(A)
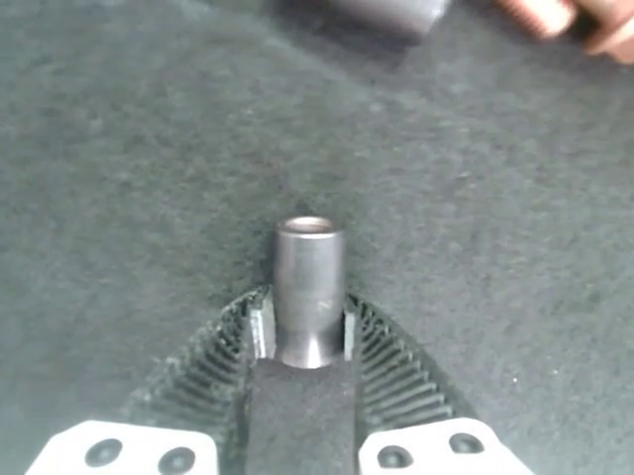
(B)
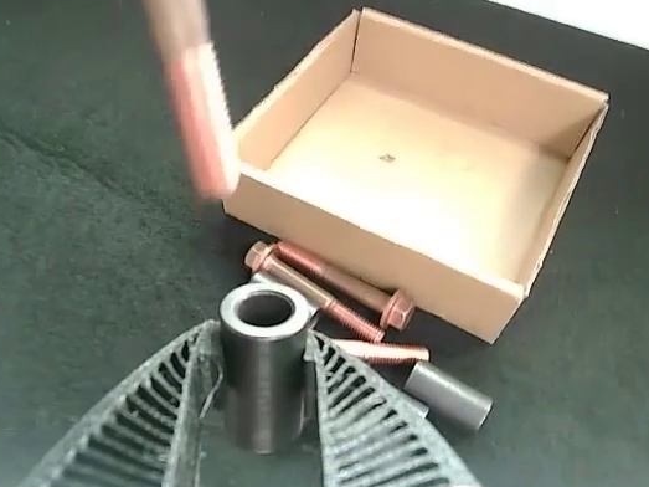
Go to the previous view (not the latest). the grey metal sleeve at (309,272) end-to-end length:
1.7 in
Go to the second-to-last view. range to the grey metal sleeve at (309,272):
4.6 in
